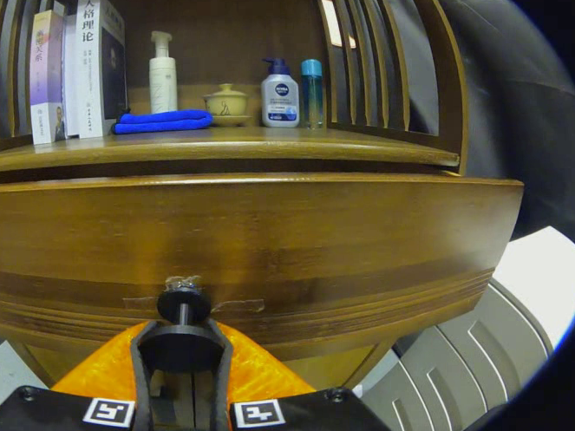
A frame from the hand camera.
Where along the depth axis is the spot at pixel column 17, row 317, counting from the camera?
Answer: about 11.3 cm
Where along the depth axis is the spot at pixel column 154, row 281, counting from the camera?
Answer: about 13.1 cm
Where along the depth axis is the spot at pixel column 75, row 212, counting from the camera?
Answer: about 10.5 cm
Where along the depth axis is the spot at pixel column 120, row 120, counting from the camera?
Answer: about 31.1 cm
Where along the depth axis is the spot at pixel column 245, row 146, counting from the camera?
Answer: about 20.3 cm
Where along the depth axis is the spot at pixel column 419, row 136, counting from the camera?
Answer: about 31.7 cm
